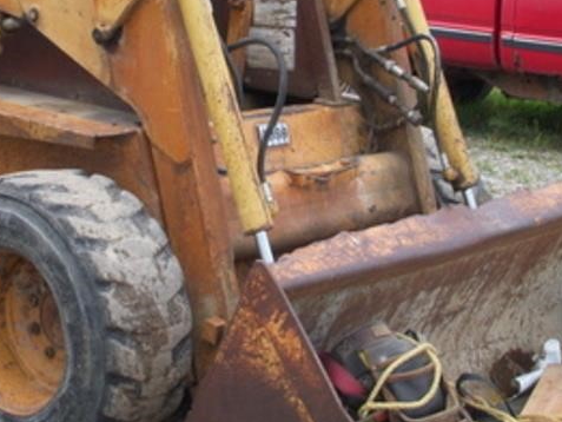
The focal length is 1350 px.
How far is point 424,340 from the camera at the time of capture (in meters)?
4.34

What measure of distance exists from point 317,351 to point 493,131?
6.68m

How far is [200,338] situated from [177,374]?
0.59 ft

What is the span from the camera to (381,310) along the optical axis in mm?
4193

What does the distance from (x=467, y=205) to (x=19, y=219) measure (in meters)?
1.50

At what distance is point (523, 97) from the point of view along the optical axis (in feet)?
32.0

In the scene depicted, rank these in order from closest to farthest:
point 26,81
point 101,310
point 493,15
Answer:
point 101,310
point 26,81
point 493,15

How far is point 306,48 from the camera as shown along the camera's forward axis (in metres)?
5.10

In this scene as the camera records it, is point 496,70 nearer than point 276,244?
No

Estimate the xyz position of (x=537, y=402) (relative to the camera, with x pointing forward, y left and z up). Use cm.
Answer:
(432, -81, -60)

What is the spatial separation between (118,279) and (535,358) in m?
1.71

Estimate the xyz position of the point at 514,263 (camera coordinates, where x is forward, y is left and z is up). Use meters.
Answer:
(4.55, -0.78, -0.17)

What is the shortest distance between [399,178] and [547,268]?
60cm

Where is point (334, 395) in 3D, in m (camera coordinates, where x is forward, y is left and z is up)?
(3.37, -0.13, -0.45)

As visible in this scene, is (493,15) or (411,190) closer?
(411,190)

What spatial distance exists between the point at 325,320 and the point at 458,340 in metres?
0.70

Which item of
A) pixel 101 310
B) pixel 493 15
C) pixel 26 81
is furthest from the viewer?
pixel 493 15

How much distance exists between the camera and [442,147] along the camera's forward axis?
15.4 feet

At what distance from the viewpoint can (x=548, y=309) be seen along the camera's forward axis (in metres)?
4.84

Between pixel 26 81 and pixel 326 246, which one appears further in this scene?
pixel 26 81

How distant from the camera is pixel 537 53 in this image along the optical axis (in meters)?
9.32

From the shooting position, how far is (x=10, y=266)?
14.1 feet

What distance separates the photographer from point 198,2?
12.9ft
